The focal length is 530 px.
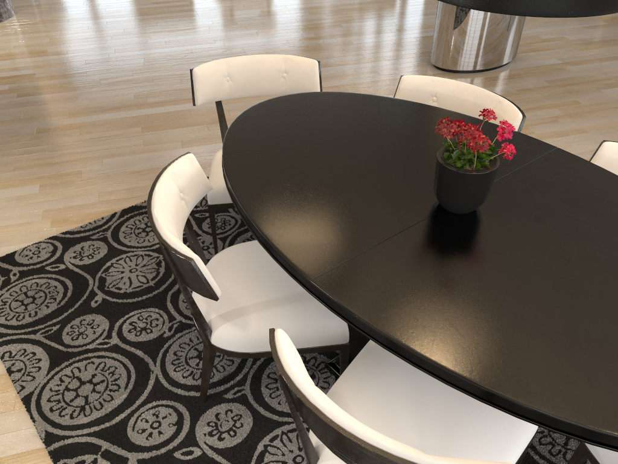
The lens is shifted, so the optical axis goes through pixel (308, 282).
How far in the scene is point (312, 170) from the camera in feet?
6.20

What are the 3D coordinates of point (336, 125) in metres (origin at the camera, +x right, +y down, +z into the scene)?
(0.11, -0.63, 2.14)

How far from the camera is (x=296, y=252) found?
5.07 ft

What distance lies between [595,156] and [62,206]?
273cm

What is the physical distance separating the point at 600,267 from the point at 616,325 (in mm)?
225

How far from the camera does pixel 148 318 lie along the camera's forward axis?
239 cm

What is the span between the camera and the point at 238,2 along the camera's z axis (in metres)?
6.17

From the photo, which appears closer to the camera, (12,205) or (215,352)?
(215,352)

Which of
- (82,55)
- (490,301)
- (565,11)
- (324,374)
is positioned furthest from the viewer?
(82,55)

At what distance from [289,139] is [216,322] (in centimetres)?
77

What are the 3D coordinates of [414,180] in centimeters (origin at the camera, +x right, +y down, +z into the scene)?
(37, -35, 184)

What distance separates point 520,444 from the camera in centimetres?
148

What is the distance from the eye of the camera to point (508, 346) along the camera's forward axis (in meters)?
1.28

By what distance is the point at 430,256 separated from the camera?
1.53 m

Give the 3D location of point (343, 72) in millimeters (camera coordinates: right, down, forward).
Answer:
(294, -1814, 4587)

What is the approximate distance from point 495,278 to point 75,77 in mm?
4310

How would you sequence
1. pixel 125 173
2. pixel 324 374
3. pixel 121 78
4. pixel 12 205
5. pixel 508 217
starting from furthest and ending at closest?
pixel 121 78 → pixel 125 173 → pixel 12 205 → pixel 324 374 → pixel 508 217

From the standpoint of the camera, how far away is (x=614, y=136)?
371 centimetres

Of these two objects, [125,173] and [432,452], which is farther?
[125,173]

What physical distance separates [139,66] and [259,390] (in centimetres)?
372

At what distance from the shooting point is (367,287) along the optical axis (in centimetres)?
144

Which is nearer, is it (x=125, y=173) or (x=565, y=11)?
(x=565, y=11)

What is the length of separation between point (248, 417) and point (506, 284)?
3.52 feet
